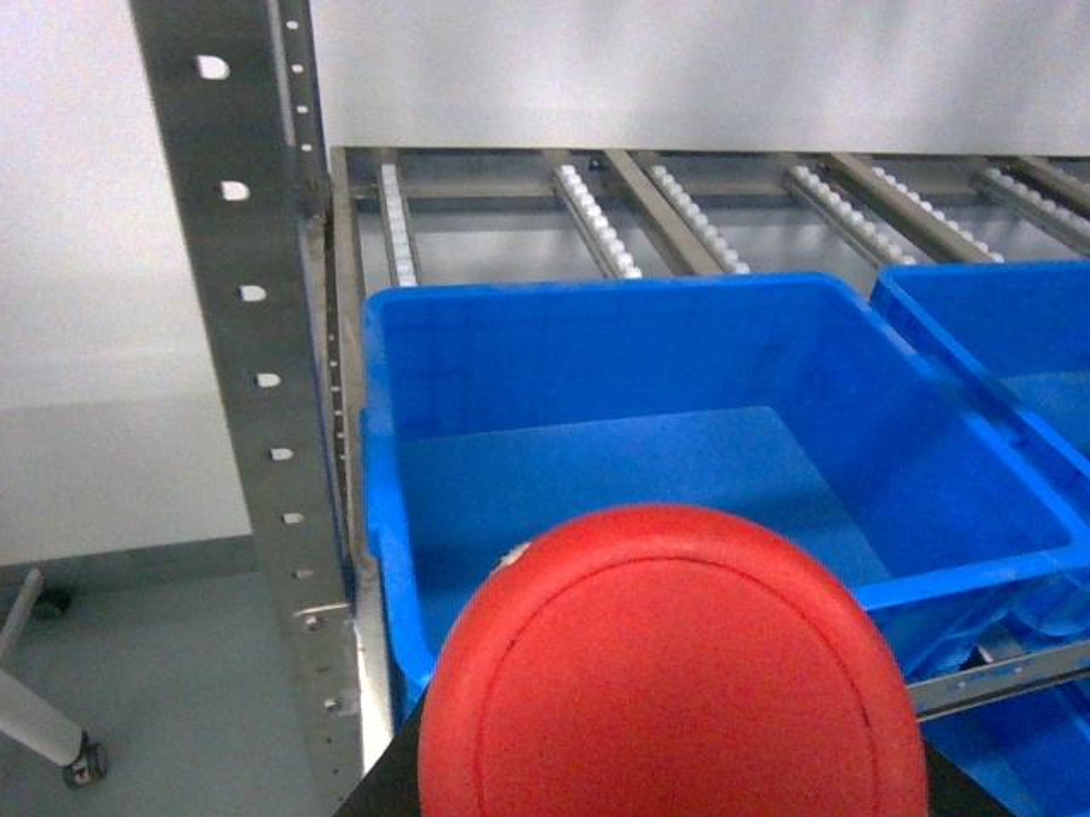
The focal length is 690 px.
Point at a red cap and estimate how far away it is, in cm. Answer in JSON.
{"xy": [665, 662], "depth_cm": 6.7}
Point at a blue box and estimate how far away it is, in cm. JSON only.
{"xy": [758, 399], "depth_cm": 69.4}
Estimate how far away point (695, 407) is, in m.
0.680
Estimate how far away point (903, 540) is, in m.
0.563
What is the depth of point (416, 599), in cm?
34.2
